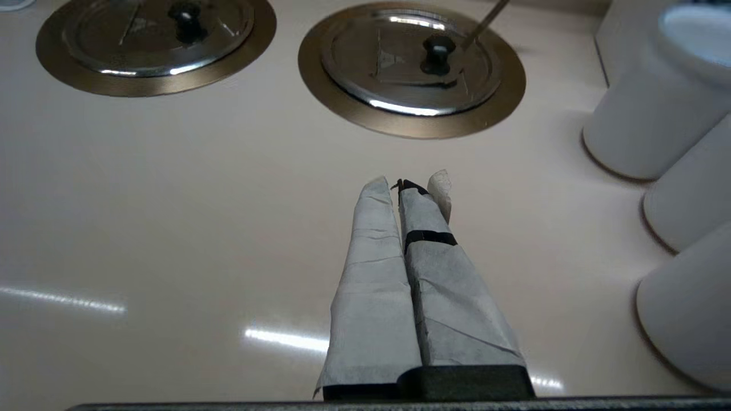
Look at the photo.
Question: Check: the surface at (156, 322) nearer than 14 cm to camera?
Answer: no

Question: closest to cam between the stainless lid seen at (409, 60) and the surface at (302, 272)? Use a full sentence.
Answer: In the comparison between the stainless lid seen at (409, 60) and the surface at (302, 272), the closer to the camera is the surface at (302, 272).

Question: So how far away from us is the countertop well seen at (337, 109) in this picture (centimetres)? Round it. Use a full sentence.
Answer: The countertop well seen at (337, 109) is at a depth of 42 cm.

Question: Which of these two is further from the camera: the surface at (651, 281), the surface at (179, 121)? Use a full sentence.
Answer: From the camera's viewpoint, the farther of the surface at (651, 281) and the surface at (179, 121) is the surface at (179, 121).

